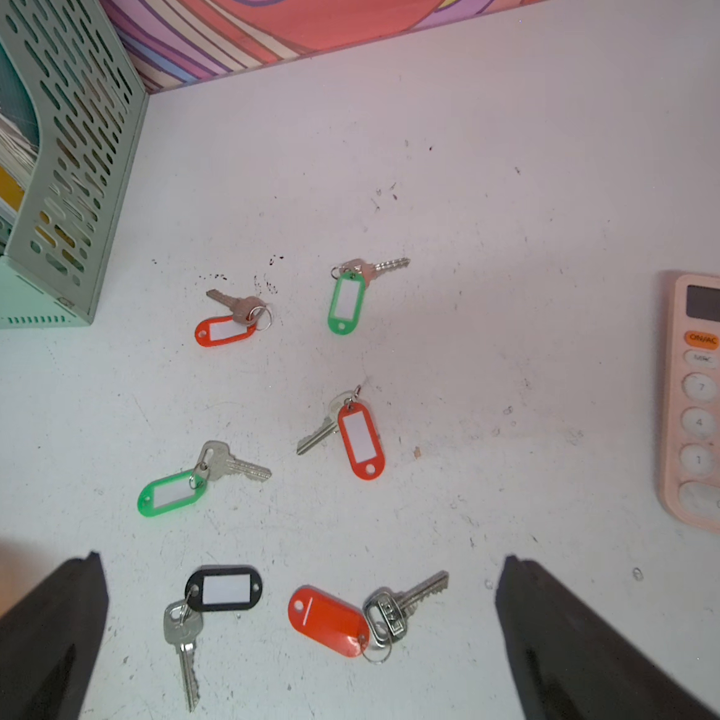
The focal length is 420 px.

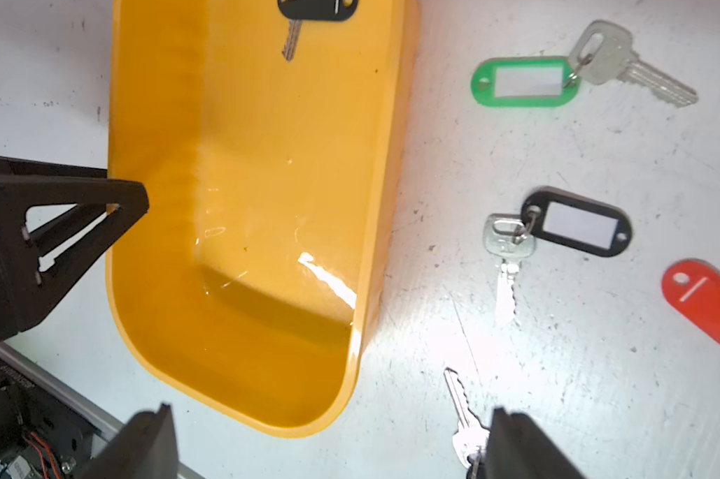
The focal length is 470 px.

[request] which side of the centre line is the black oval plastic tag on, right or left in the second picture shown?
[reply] right
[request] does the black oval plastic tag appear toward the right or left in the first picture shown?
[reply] left
